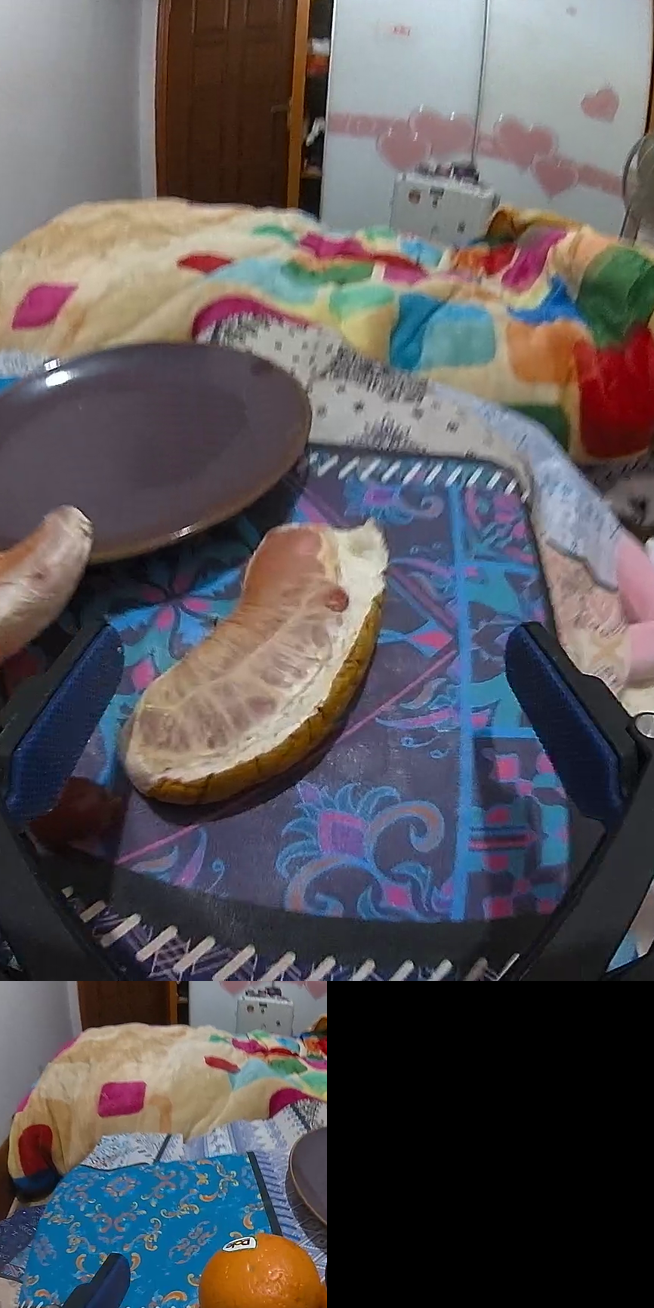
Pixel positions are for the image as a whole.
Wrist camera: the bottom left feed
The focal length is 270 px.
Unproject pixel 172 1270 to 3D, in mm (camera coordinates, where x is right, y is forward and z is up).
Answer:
(3, 172, -86)

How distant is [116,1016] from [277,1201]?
2614 mm

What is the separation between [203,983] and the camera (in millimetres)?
1706

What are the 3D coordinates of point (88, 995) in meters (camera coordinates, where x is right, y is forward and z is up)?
(-0.808, 2.280, 1.458)

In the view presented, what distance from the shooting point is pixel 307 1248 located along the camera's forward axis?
0.538ft

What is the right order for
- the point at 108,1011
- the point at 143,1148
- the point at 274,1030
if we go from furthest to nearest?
the point at 108,1011 > the point at 274,1030 > the point at 143,1148

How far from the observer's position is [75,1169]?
1.131ft

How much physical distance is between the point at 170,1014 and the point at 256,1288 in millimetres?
1979

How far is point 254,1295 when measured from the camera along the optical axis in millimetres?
100

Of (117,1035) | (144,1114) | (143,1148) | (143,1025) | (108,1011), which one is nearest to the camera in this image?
(143,1148)

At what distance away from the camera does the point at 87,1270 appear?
182mm

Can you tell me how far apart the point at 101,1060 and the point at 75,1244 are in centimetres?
47.8

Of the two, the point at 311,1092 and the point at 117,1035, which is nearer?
the point at 311,1092

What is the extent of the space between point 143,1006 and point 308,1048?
188.1 centimetres

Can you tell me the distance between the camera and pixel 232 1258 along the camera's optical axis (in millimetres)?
120

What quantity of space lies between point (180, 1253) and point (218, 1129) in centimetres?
26.2

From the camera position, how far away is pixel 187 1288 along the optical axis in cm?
15.8

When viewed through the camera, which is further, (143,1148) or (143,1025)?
(143,1025)

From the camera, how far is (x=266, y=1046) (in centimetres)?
87.5

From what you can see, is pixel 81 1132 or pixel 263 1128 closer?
pixel 263 1128

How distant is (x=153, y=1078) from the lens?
0.525 meters

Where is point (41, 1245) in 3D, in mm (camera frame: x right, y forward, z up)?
(-114, 210, -83)

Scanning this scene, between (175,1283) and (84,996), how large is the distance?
2761 millimetres
